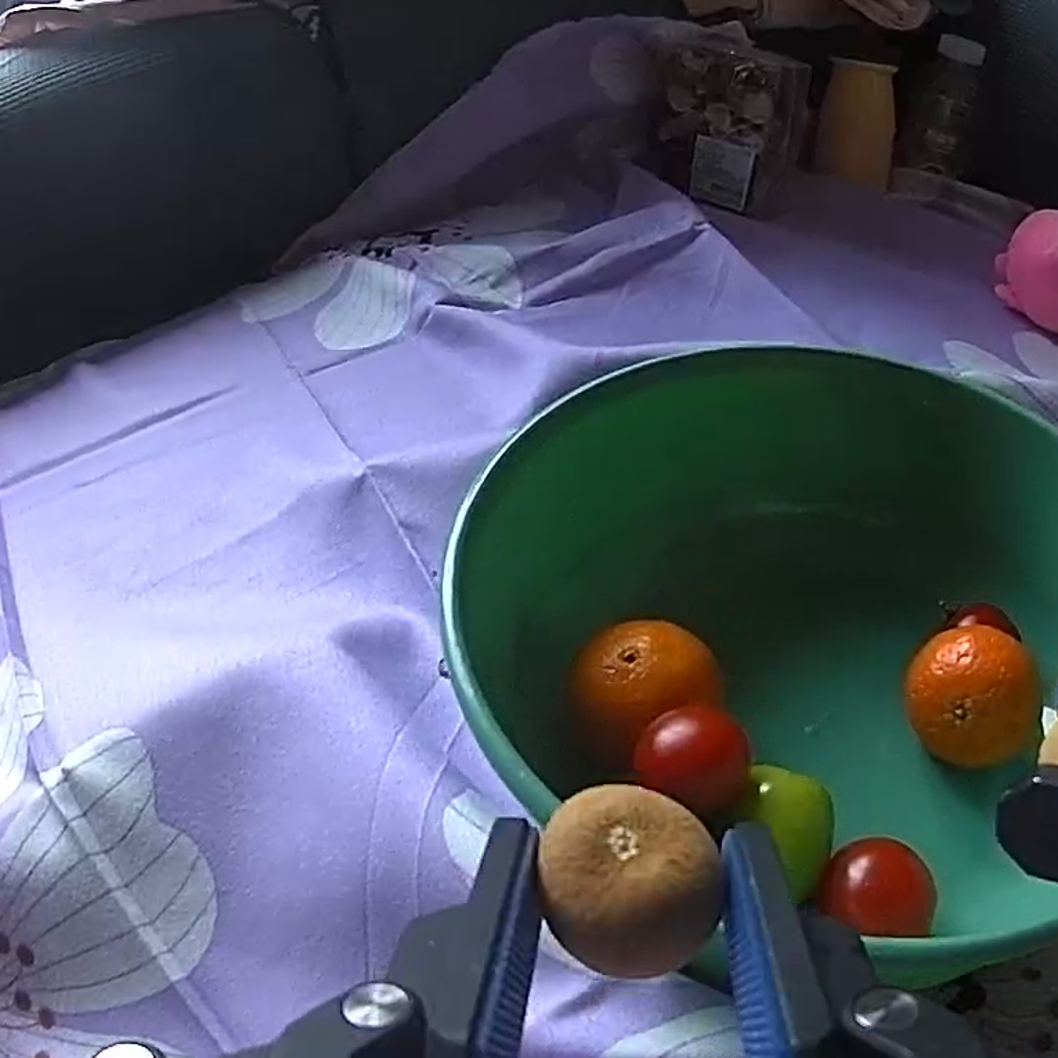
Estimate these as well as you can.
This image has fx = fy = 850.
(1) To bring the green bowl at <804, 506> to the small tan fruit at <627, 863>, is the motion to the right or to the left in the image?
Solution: left
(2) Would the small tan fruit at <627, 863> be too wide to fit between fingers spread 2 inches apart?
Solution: no
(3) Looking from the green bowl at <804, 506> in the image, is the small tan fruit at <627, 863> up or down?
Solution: down
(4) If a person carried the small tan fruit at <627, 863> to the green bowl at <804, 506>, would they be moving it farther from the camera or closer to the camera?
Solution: farther
